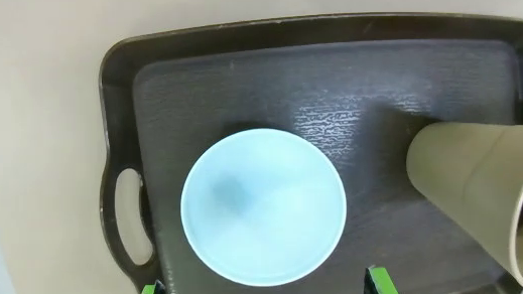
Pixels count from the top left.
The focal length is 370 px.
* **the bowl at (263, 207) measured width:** 11.4 cm.
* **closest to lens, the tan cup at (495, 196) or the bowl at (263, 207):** The tan cup.
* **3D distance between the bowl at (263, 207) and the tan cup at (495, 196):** 17.2 cm.
